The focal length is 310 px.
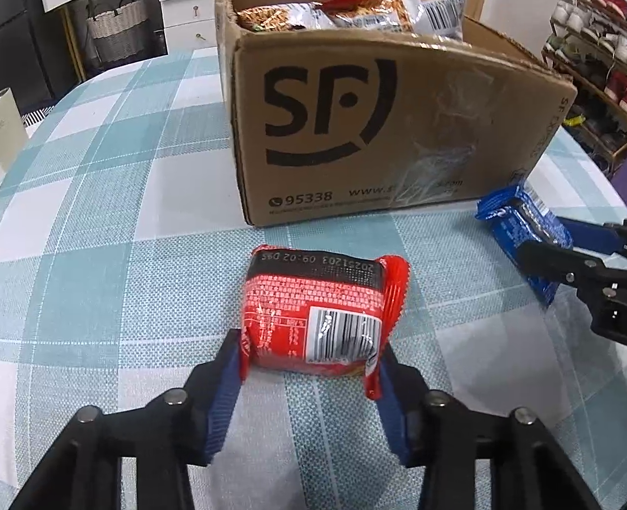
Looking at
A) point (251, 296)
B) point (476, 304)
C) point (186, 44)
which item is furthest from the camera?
point (186, 44)

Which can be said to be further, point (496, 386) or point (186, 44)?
point (186, 44)

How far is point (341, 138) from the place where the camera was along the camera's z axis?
156mm

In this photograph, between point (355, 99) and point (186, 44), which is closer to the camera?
point (355, 99)

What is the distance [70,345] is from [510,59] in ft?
1.08

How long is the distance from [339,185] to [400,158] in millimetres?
42

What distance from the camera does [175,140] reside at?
0.27 metres

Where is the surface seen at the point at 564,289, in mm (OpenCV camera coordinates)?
(201, 26, 186)

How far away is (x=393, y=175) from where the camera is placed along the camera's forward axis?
0.625 feet

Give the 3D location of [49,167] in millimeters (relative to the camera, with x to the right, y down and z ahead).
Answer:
(-301, -102, 246)

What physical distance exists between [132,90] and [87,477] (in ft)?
1.53

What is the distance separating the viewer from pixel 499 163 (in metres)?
0.20

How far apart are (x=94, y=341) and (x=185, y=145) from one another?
0.19 m

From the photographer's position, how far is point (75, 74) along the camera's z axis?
5.234 feet

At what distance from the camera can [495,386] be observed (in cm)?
14.6

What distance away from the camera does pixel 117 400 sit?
0.445 ft

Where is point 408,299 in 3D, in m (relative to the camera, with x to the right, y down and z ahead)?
(0.058, 0.027, 0.180)

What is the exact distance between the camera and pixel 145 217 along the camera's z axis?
21.1 cm

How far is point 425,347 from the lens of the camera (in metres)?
0.16

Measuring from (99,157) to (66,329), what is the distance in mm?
191

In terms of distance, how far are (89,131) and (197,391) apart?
1.208ft

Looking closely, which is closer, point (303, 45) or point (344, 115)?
point (303, 45)

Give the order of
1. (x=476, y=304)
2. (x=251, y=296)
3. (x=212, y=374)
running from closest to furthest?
1. (x=212, y=374)
2. (x=251, y=296)
3. (x=476, y=304)
